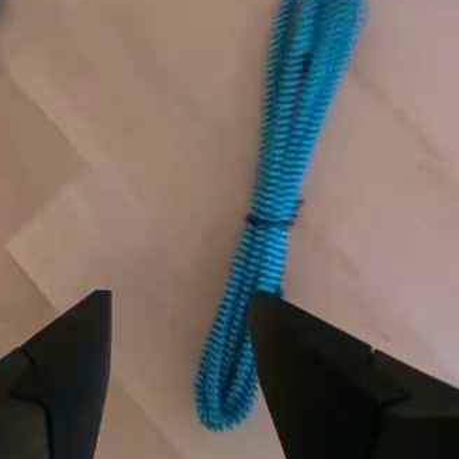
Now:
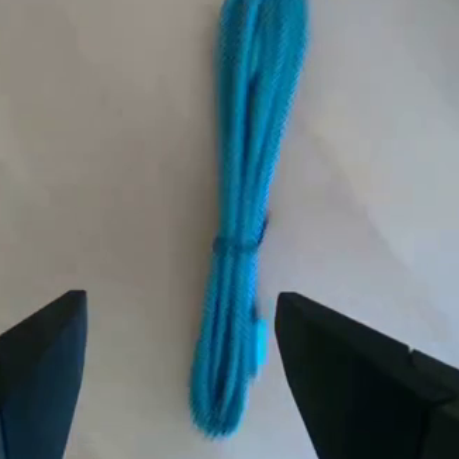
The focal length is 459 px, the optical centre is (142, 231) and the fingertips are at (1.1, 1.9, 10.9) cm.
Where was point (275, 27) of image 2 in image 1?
[331, 17]
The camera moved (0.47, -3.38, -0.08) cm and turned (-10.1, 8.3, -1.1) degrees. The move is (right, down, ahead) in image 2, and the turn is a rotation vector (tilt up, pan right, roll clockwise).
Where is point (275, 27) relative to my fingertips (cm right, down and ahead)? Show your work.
Same point in image 1: (331, 17)
Lens distortion: small
Without the rotation = (331, 17) rotated by (10.1, -8.3, 1.1) degrees = (277, -74)
Parallax in y = -74 - 27 = -101 px
Pixels from centre = -74 - 231 = -305 px
Depth = (focal length * move down - pixels from centre * move ahead) / parallax = (459 * (-3.38) - (-305) * (-0.08)) / (-101) = (-1551.42 - 24.4) / (-101) = -1575.82 / (-101) = 15.6 cm
Right of the camera = (x - centre x) * depth / focal length = (275 - 142) * 15.6 / 459 = 4.5 cm
Down from the camera = (y - centre y) * depth / focal length = (27 - 231) * 15.6 / 459 = -6.9 cm
Offset = (right, down, depth) - fingertips = (4.5, -6.9, 15.6) - (1.1, 1.9, 10.9) = (3.4, -8.8, 4.7) cm
Between the fingers? no
